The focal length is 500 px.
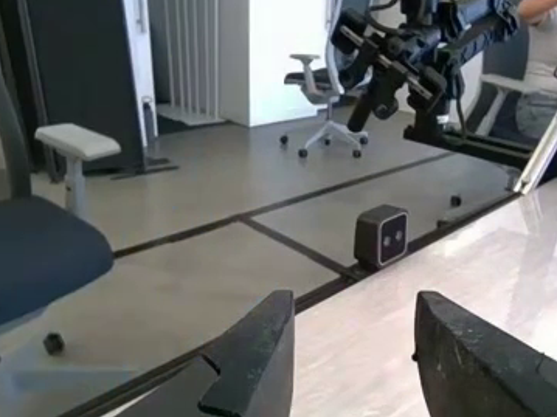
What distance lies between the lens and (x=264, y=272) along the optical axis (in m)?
2.05

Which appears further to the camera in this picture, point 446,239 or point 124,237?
point 124,237

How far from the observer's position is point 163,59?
168.12 inches

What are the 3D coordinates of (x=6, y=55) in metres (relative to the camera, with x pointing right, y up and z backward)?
(-1.243, 0.704, -2.461)

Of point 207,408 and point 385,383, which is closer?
point 207,408

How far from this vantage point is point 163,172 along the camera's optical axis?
10.220 ft

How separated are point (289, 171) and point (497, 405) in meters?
3.12

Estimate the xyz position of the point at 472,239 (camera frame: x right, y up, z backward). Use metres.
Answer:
(0.221, -0.035, -0.557)

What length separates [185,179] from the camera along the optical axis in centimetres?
300.2

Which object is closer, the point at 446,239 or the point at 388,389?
the point at 388,389

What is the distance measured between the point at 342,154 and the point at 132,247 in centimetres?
175.6

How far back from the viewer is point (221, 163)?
129.19 inches

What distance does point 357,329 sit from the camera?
14.90 inches

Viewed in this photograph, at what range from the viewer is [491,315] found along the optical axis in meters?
0.41

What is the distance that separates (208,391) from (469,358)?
0.04 meters

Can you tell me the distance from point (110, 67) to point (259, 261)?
1342 millimetres

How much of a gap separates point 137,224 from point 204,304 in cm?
77.0

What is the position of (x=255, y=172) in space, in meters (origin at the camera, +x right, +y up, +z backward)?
(-0.134, 0.215, -3.135)

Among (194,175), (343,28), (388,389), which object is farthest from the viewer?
(194,175)

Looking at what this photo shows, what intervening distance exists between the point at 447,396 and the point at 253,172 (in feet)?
10.05

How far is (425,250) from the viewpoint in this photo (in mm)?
531

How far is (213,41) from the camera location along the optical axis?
394.2cm

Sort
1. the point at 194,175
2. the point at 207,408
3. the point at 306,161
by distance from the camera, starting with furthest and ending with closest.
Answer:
the point at 306,161
the point at 194,175
the point at 207,408
